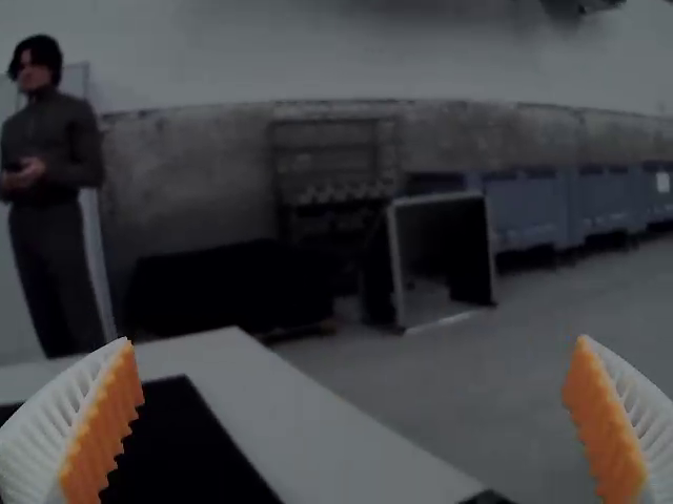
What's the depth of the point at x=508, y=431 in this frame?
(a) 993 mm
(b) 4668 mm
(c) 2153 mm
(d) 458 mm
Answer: (c)
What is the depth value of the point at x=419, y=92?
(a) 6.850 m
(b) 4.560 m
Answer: (b)
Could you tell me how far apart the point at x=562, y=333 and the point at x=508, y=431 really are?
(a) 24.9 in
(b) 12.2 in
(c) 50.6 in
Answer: (c)
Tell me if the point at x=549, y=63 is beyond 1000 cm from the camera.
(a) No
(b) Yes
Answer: (a)
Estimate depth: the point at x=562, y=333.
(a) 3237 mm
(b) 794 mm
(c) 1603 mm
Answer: (a)
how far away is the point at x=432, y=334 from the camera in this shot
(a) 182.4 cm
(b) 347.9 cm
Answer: (b)
